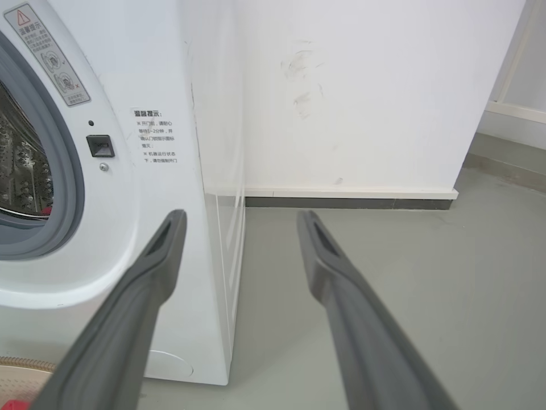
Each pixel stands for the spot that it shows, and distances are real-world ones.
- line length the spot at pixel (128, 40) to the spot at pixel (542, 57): 151.6 centimeters.
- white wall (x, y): (358, 85)
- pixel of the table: Not in frame.
